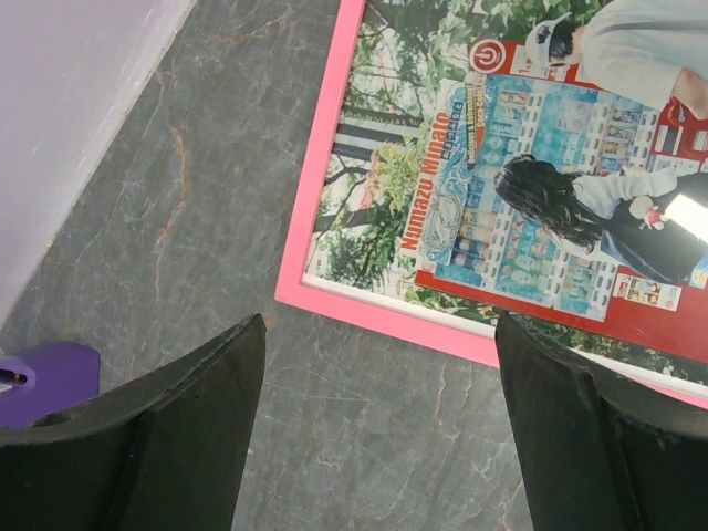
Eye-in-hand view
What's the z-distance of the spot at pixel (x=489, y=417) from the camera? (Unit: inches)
approx. 15.0 in
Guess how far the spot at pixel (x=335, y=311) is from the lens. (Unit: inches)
approx. 16.3 in
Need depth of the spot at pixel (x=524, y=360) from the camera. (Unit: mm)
approx. 118 mm
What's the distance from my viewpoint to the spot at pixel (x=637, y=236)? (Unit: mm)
approx. 335 mm
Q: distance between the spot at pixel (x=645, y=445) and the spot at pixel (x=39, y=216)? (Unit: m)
approx. 0.622 m
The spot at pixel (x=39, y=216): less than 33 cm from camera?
no
